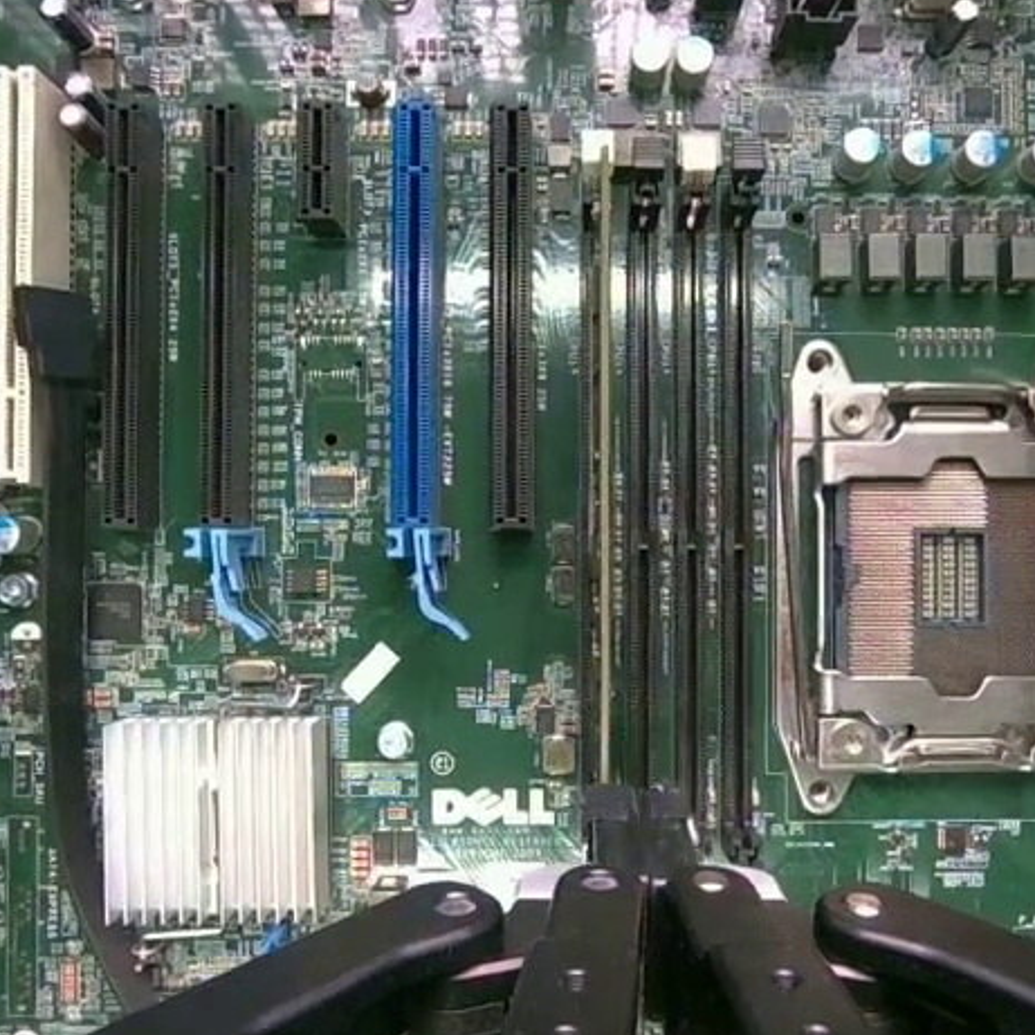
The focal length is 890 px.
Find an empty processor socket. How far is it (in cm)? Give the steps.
Pixel: (948, 573)
Edge pixels: (953, 387), (953, 771)
Span in the image = 771 - 387 = 384 px
Real span ≈ 8.3 cm
Distance = focal length × real span / span in the image = 890 × 8.3 / 384 = 19.2 cm
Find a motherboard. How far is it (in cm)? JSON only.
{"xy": [344, 416], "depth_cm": 19.4}
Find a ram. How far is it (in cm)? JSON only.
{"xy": [600, 459], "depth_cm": 19.3}
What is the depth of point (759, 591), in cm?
19.4
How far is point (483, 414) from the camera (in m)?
0.195
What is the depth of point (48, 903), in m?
0.192
